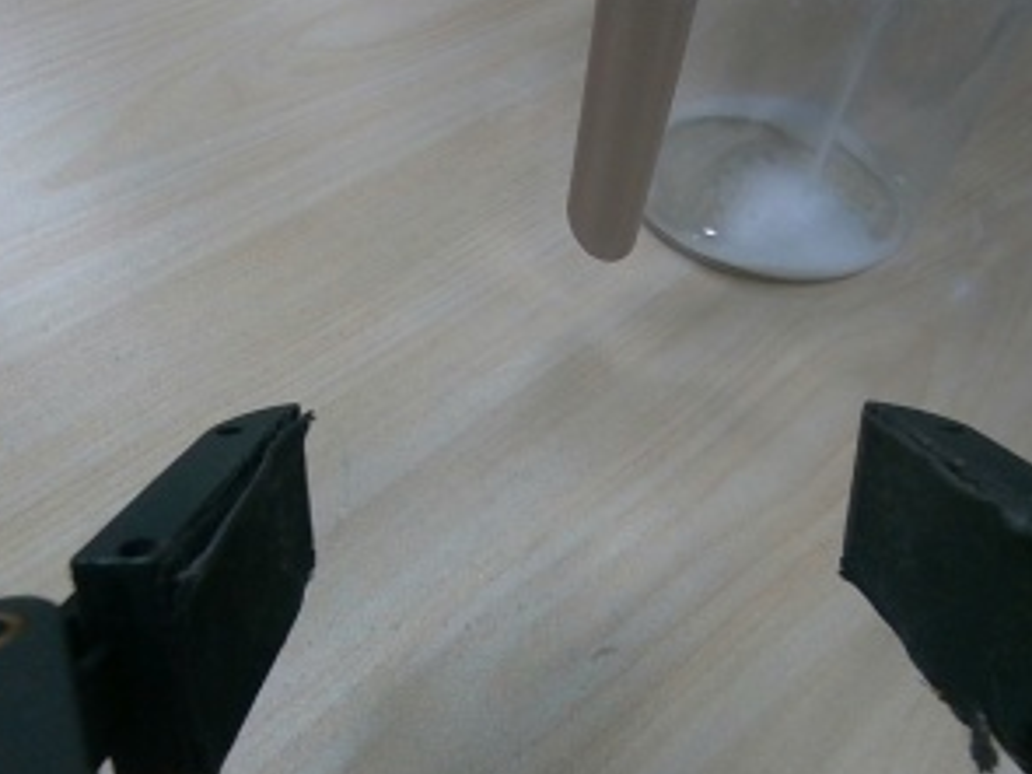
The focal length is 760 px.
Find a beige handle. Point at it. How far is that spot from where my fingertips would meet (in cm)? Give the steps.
Where the fingertips would meet: pixel (586, 443), depth ≈ 11.4 cm
Beige handle: pixel (638, 99), depth ≈ 13.1 cm
Forward = object depth - fingertip depth = 13.1 - 11.4 = 1.7 cm
Right of the fingertips ≈ 1.1 cm
Down from the fingertips ≈ -5.8 cm
Distance = sqrt(forward^2 + right^2 + down^2) = sqrt(1.7^2 + 1.1^2 + (-5.8)^2) = 6.1 cm
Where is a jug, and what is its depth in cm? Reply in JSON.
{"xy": [795, 180], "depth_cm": 19.6}
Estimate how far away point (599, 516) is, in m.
0.149
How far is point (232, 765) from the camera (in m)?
0.121
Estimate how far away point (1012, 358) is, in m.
0.174
